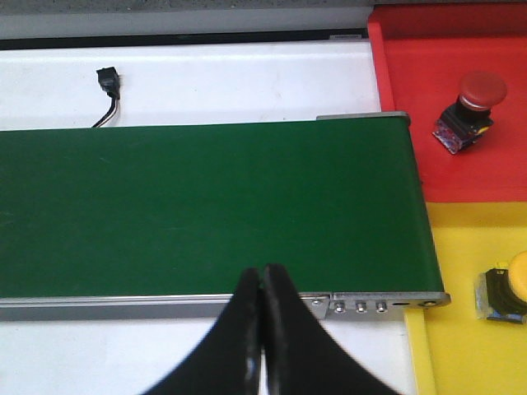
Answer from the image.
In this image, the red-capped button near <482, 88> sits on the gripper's right.
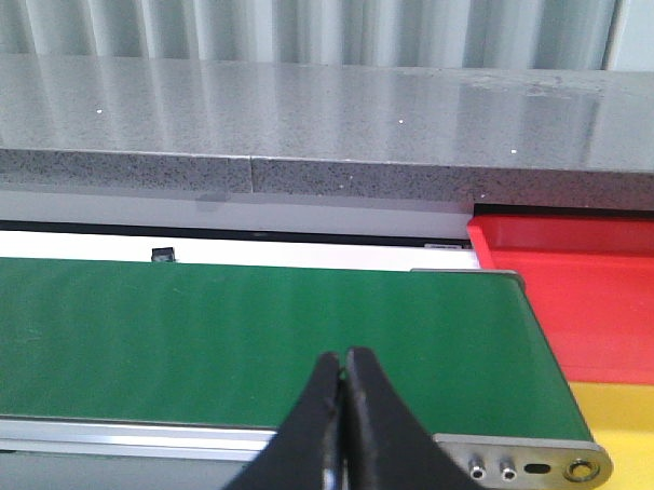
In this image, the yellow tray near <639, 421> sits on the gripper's right.
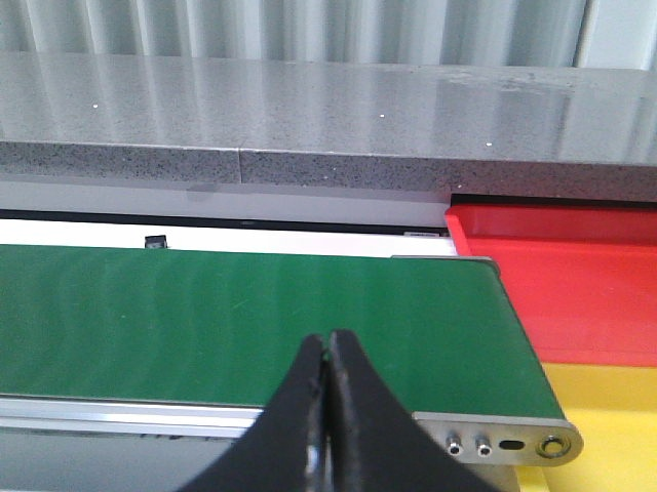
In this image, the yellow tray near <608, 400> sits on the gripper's right.
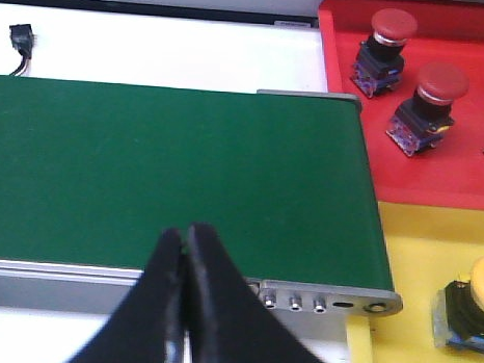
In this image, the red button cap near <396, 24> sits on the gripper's right.
